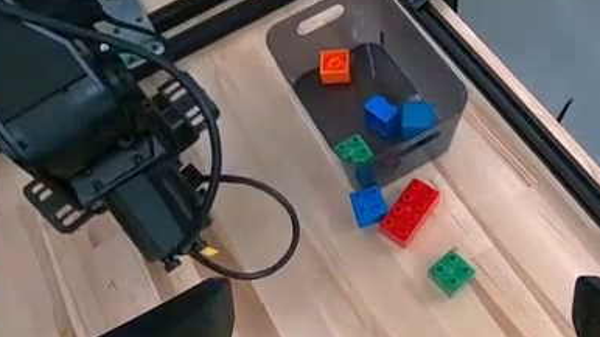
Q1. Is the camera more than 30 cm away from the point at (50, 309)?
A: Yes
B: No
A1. A

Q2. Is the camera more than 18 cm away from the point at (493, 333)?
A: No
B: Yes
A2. B

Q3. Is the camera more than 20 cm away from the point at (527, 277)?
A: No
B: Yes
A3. B

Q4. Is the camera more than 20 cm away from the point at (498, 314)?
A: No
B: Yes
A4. B

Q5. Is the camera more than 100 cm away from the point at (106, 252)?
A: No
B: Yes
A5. A

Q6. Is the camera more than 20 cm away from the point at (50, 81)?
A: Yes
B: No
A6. A

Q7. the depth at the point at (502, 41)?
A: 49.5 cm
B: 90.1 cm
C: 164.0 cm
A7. C

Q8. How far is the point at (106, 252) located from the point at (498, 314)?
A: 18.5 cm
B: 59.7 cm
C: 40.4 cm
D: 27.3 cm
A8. C

